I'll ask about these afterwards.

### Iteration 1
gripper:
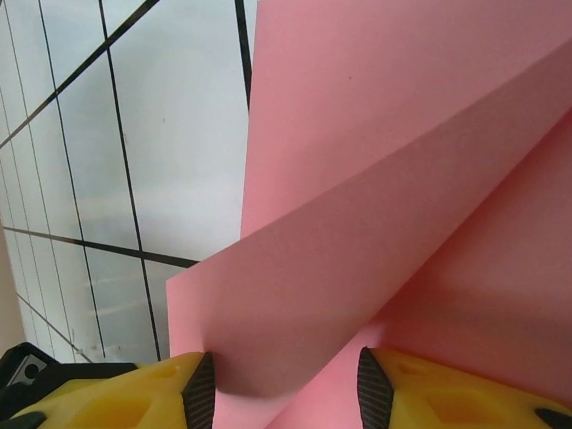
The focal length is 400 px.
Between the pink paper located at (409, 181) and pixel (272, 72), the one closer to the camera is the pink paper located at (409, 181).
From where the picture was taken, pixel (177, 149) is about 5.9 inches away.
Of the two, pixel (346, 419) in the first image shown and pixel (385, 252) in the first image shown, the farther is pixel (346, 419) in the first image shown.
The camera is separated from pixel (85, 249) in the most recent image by 10.5 inches.

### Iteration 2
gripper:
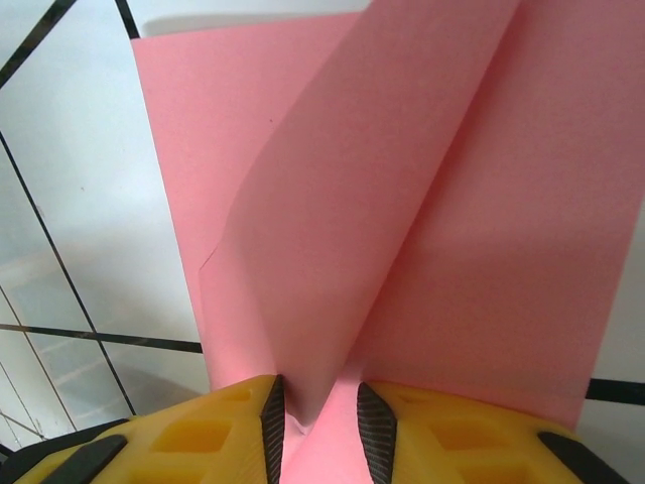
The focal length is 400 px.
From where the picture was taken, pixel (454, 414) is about 2.8 inches away.
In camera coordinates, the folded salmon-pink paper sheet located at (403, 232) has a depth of 2.6 inches.

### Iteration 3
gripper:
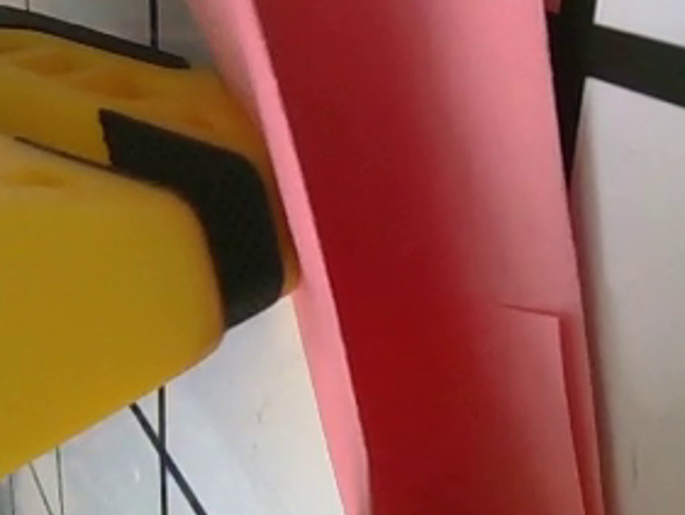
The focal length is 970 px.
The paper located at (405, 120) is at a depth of 3.5 inches.
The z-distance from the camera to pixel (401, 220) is 3.6 inches.

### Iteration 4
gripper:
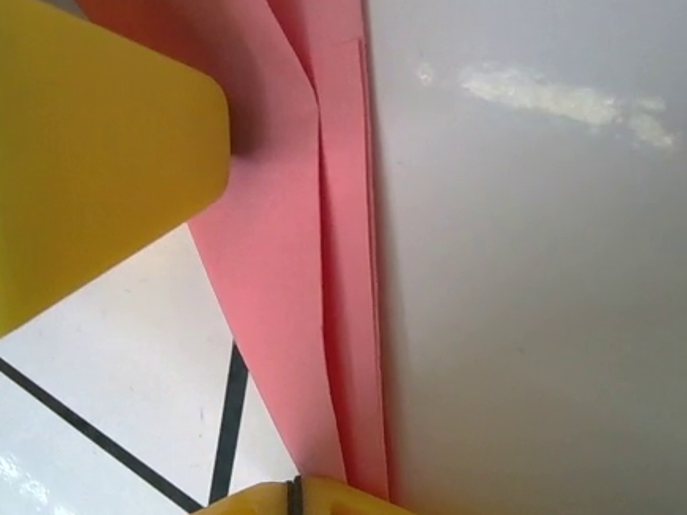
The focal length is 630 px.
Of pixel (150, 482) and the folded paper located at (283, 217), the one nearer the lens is the folded paper located at (283, 217).
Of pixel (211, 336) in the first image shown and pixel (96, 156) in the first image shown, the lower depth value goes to pixel (211, 336) in the first image shown.
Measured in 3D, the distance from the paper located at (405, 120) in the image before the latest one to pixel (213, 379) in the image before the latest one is 3.3 inches.
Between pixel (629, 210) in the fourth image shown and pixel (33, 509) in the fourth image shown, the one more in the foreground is pixel (629, 210) in the fourth image shown.
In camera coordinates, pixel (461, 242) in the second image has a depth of 2.4 inches.
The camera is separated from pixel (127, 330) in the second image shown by 5.5 inches.
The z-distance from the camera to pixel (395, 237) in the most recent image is 3.2 inches.
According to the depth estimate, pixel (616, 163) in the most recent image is 2.6 inches from the camera.
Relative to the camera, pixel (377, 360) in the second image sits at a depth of 3.2 inches.
